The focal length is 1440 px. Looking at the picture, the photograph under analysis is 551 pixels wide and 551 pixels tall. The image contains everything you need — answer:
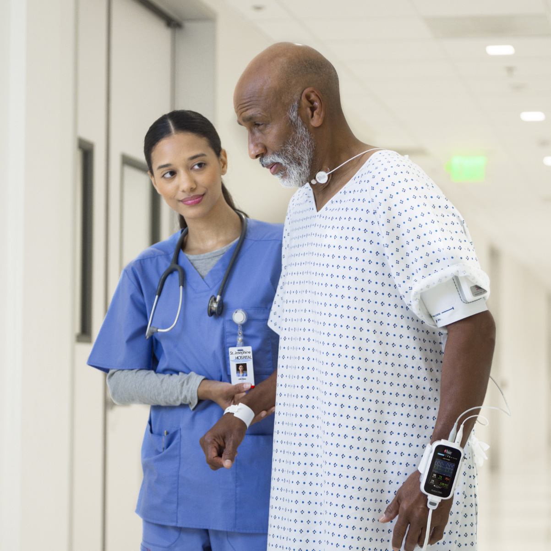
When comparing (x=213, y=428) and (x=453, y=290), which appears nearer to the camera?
(x=453, y=290)

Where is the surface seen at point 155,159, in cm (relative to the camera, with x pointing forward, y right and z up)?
(332, -28, 27)

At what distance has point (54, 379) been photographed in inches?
191

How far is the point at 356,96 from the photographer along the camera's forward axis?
34.1 feet

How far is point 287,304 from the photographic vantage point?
2.79 metres

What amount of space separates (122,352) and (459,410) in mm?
1301

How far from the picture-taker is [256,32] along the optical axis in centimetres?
821

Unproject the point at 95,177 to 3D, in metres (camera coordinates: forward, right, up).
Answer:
(5.91, -0.74, 0.41)

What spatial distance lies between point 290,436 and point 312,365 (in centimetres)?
15

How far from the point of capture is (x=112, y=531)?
20.0 feet

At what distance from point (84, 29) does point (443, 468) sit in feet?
13.1

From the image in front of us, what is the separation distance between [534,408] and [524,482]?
1236cm

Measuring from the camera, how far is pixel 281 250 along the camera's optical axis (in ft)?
10.6

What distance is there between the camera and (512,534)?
10.5 meters

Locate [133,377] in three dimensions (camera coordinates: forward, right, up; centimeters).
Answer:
(322, -32, -23)

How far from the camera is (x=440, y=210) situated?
229 centimetres

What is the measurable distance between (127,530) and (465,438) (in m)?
4.27

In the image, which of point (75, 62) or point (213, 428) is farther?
point (75, 62)

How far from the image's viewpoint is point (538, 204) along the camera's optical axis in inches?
658

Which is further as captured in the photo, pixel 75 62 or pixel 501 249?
pixel 501 249

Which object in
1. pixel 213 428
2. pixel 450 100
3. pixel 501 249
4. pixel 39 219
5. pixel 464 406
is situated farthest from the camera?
pixel 501 249

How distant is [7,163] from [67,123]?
53cm

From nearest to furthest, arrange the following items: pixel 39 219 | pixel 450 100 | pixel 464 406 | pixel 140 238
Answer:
1. pixel 464 406
2. pixel 39 219
3. pixel 140 238
4. pixel 450 100
